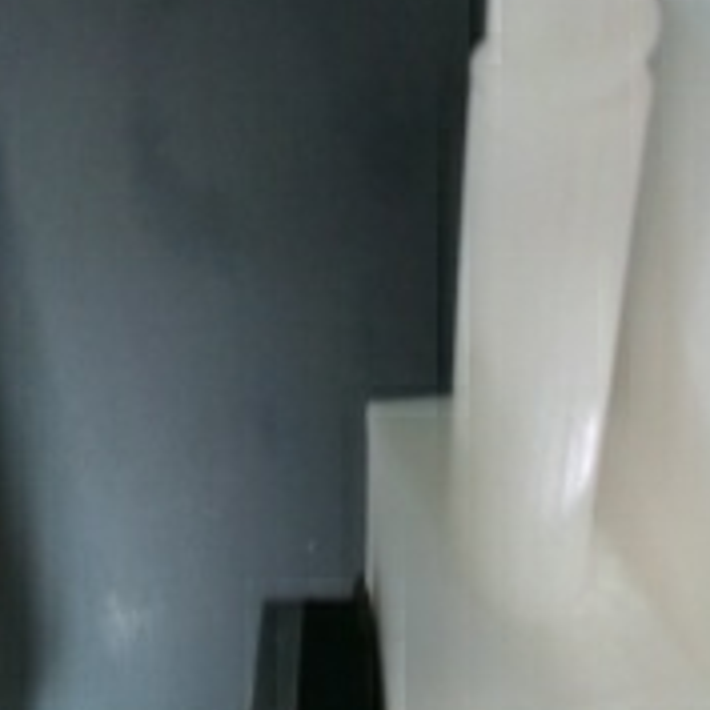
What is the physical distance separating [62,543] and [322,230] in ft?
0.230

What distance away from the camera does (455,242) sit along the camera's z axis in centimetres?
11.3

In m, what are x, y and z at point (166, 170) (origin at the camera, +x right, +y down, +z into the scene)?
(-0.034, -0.019, 0.114)

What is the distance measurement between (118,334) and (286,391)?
0.033 metres

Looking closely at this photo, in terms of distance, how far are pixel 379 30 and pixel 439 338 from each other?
0.110ft

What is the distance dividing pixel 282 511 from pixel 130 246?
42 mm

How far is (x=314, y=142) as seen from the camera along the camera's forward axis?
0.362 feet

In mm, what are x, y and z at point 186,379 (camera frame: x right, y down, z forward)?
(-33, 3, 124)

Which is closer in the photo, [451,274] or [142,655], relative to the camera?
[451,274]

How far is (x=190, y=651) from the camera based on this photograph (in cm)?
13.9

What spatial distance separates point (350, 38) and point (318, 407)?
0.132ft

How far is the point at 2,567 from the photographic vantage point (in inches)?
5.44

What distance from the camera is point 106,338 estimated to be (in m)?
0.123

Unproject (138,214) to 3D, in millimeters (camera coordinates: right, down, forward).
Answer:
(-40, -15, 116)

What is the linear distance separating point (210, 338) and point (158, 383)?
0.041ft

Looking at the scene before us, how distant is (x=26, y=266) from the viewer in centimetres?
12.1

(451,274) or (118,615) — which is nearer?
(451,274)

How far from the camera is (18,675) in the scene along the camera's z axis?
0.145 m

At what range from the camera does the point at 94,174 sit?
11.5cm

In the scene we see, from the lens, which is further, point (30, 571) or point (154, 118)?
point (30, 571)

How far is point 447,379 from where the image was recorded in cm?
11.9
